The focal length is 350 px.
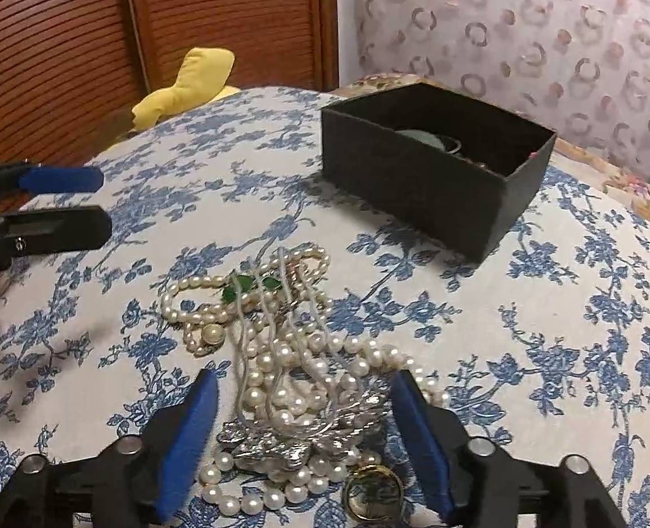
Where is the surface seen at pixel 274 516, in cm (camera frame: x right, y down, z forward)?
(-1.6, 8.8, 9.8)

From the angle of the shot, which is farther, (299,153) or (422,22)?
(422,22)

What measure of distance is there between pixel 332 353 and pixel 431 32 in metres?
2.160

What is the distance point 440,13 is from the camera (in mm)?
1538

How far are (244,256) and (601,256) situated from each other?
9.70 inches

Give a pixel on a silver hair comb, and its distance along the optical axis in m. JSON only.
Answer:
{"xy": [307, 433], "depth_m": 0.117}

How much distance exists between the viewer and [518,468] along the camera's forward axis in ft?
0.221

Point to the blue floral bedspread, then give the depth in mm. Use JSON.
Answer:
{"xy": [590, 362], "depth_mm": 136}

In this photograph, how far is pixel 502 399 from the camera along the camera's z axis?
128 mm

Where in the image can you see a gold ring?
[373,492]

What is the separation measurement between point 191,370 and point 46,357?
0.094 meters

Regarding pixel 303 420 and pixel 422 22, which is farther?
pixel 422 22

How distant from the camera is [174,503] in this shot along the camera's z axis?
0.202ft

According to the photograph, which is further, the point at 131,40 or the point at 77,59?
the point at 131,40

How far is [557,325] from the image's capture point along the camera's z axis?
6.10 inches

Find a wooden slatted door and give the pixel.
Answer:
[81, 22]

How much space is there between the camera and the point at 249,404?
0.129 metres

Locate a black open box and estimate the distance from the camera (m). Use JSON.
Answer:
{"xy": [432, 175], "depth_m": 0.178}

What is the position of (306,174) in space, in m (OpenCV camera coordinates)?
(-0.013, -0.068, 0.259)

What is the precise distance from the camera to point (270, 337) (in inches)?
6.07

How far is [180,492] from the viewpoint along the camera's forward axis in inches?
2.65

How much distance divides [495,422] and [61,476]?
151 mm
